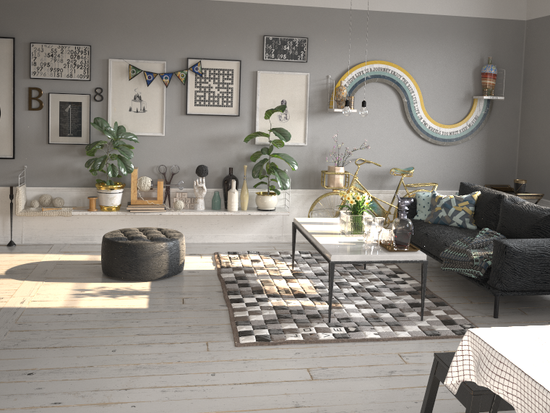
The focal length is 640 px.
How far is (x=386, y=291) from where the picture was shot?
541cm

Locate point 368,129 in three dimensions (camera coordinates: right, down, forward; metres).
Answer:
(1.07, -0.87, 7.20)

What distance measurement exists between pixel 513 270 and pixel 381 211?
8.34 feet

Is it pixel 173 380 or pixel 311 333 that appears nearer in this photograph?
pixel 173 380

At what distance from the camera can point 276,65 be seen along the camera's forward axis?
6.92m

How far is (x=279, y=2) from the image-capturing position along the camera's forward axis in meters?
6.81

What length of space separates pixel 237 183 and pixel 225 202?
0.80 feet

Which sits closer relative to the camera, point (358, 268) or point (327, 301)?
point (327, 301)

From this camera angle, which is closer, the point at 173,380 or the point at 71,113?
the point at 173,380

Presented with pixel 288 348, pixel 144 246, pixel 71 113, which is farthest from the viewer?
pixel 71 113

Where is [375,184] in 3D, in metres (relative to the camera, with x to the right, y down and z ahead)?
(1.16, -0.26, 7.32)

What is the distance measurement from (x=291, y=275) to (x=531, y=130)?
347cm

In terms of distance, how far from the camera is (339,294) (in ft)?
17.4

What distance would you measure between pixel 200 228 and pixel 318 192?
1.37m

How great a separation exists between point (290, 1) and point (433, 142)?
7.50 ft

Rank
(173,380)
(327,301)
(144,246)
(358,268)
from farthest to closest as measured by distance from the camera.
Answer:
(358,268) → (144,246) → (327,301) → (173,380)

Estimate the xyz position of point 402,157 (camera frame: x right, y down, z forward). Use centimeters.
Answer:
(148, -57, 732)

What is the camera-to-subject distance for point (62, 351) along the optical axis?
160 inches

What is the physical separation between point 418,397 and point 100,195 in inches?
163

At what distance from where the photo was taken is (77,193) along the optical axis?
6823 millimetres

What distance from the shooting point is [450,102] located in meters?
7.30

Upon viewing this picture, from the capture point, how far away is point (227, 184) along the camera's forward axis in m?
6.87

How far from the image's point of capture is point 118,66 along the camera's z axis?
6649 millimetres
